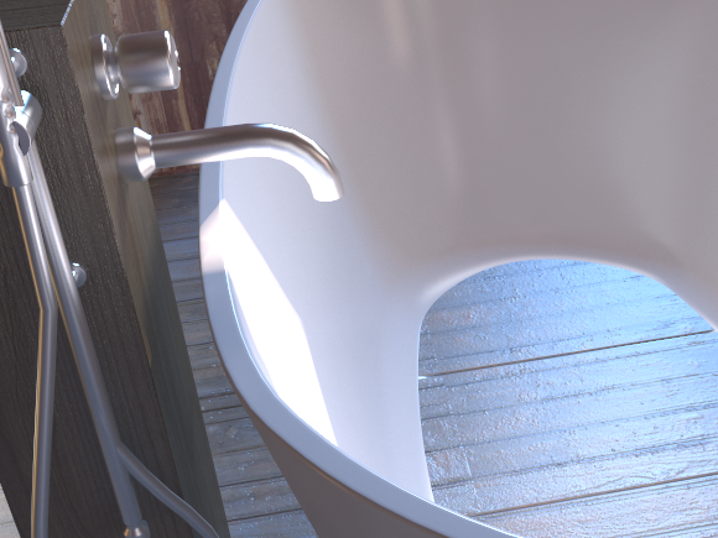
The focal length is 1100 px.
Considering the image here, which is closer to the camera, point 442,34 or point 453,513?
point 453,513

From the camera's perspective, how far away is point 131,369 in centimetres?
119

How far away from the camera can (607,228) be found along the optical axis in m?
2.41

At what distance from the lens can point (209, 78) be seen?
9.51 feet

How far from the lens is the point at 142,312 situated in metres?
1.20

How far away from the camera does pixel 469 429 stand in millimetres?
1937

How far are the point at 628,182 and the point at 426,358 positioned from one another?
0.64 meters

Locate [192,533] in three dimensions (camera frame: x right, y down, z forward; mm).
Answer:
(-197, 314, 1316)

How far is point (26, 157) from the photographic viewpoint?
3.20ft

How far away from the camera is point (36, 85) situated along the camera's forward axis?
1026 millimetres

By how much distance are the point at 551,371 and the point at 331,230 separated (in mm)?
495

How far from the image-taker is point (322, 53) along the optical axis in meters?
2.25

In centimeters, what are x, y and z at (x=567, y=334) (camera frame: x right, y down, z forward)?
(41, 13, 215)

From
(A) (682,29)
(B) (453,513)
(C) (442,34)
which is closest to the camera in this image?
(B) (453,513)

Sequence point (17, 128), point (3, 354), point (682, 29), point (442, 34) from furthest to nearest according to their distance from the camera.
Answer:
point (442, 34) > point (682, 29) > point (3, 354) > point (17, 128)

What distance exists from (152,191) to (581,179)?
1.13 meters

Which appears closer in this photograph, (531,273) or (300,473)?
(300,473)

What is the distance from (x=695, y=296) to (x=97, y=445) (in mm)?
1384

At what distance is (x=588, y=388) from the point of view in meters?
2.00

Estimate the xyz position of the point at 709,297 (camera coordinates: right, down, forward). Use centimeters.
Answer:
(71, 6, 218)

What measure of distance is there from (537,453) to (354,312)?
0.44 m

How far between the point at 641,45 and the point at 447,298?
69cm

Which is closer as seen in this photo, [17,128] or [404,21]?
[17,128]
